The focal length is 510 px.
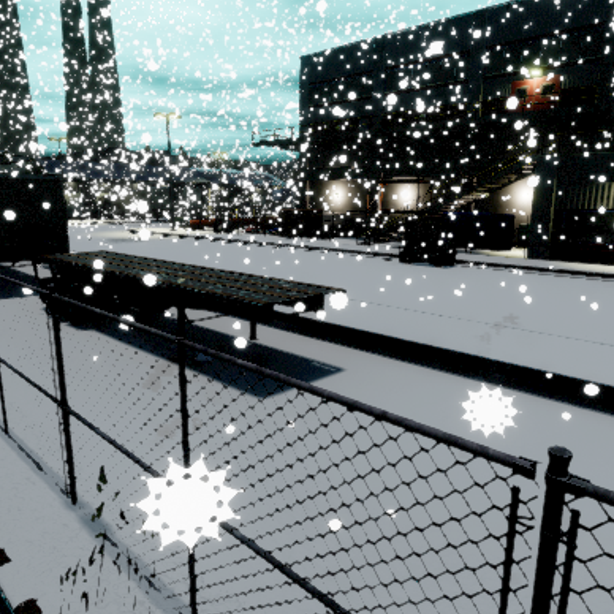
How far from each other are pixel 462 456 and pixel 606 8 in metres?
32.4

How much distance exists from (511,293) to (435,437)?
16721 mm

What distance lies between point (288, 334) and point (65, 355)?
5.02m

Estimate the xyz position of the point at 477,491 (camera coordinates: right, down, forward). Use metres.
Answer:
(1.95, 2.11, 5.78)

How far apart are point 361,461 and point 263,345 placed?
5.51 metres

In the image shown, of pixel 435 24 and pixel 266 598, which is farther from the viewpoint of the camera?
pixel 435 24

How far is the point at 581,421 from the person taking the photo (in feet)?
25.1

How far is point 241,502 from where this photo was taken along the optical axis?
506cm

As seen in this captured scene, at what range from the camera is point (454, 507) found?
5474mm

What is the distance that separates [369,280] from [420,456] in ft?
44.2

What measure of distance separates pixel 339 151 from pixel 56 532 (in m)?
41.9

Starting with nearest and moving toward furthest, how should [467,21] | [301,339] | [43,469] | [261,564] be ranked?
[261,564]
[43,469]
[301,339]
[467,21]

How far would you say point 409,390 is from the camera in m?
8.89

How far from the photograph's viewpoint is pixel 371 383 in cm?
919

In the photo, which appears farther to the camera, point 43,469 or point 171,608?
point 43,469

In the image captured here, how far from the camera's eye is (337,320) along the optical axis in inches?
472

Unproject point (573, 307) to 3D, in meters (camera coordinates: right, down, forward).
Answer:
(7.84, 0.03, 14.94)

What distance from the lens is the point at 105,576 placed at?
3.80 metres

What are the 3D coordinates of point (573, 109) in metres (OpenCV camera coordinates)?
(14.41, -10.63, 27.59)

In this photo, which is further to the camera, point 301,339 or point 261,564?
point 301,339

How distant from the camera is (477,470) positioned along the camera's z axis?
6221mm

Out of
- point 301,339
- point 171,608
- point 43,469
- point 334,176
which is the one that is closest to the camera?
point 171,608

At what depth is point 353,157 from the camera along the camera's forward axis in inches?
1660
